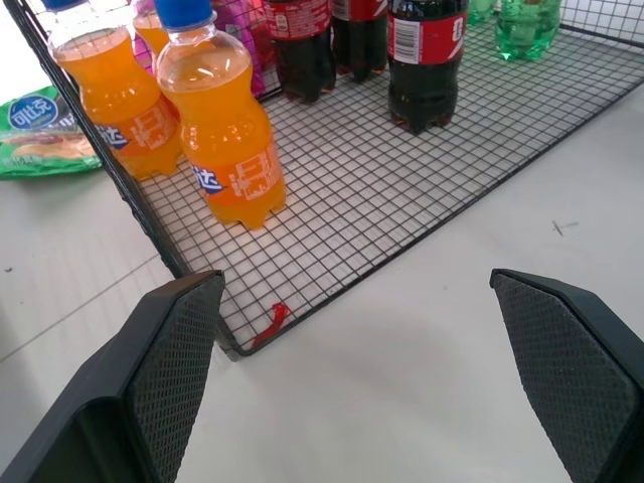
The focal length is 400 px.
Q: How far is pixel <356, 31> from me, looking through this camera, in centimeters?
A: 36.3 centimeters
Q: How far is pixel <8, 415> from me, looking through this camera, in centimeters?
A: 22.8 centimeters
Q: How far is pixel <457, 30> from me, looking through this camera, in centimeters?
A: 28.1 centimeters
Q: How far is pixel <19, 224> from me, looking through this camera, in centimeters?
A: 33.8 centimeters
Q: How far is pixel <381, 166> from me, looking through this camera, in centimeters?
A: 32.4 centimeters
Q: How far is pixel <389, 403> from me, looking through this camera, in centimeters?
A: 19.9 centimeters
